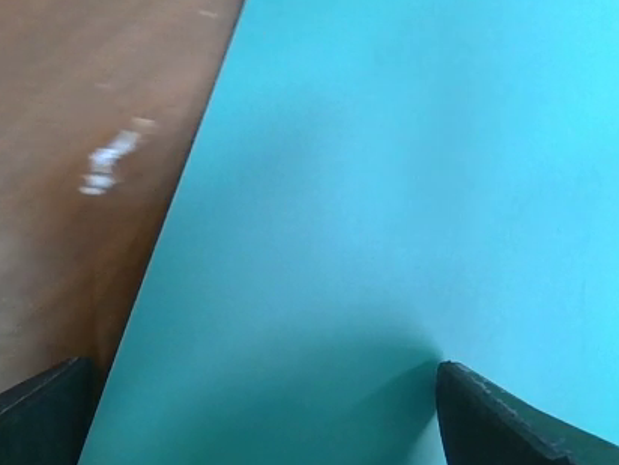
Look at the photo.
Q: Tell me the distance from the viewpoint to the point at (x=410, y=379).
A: 150 millimeters
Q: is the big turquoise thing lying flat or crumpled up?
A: It's lying flat.
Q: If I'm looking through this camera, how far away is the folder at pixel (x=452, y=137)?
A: 151 millimeters
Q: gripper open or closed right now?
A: open
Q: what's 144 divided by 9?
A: 144 divided by 9 is 16.
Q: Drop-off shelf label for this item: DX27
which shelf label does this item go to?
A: DX27
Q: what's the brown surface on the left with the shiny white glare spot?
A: a wooden-looking tabletop
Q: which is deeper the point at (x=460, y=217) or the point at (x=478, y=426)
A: The point at (x=460, y=217)
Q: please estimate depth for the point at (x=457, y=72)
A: 150 millimeters
